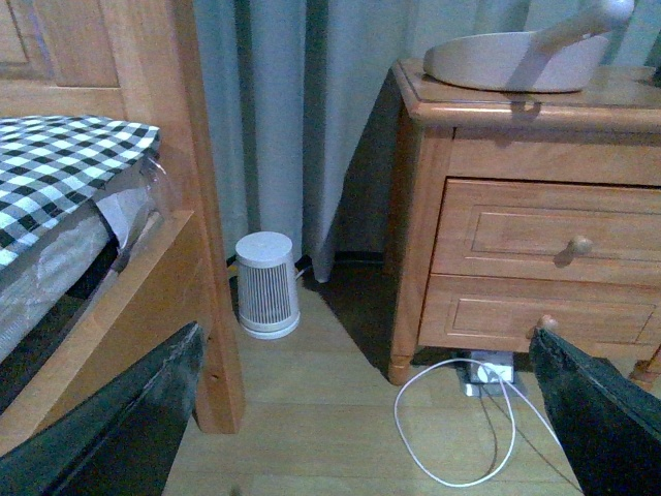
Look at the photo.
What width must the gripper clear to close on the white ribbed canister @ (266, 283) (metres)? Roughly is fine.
0.12 m.
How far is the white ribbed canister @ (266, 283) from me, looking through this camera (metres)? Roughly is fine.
0.82 m.
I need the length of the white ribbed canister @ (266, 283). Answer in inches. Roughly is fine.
9 in.
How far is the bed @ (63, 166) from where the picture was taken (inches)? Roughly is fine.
12 in.
